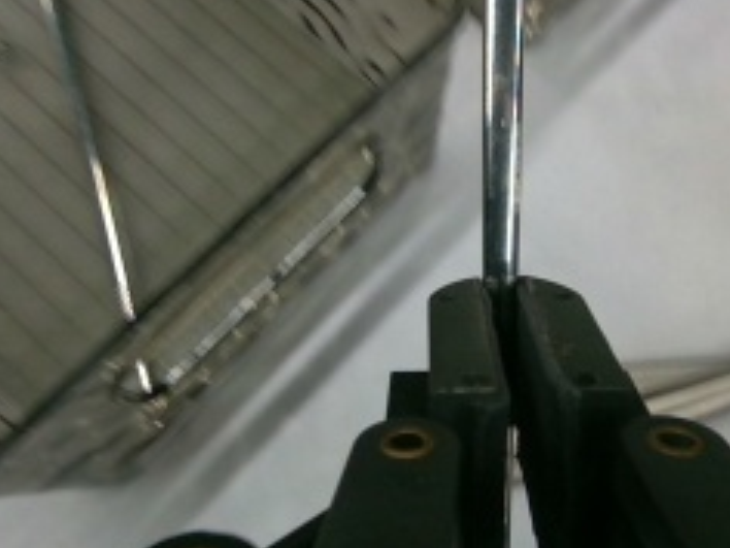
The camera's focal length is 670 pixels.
| the chopstick @ (502, 103) z distance from camera | 8.7 centimetres |
| distance point (75, 410) to the chopstick @ (502, 103) | 10.4 centimetres |
| spatial distance point (165, 438) to point (190, 218) | 6.8 centimetres |
| viewer distance to point (75, 410) | 14.0 centimetres |
| lens-to-point (190, 218) distance | 22.0 centimetres |
| point (32, 351) depth estimate | 21.2 centimetres |
| range to point (106, 434) | 16.3 centimetres |
| point (165, 438) depth estimate | 20.1 centimetres |
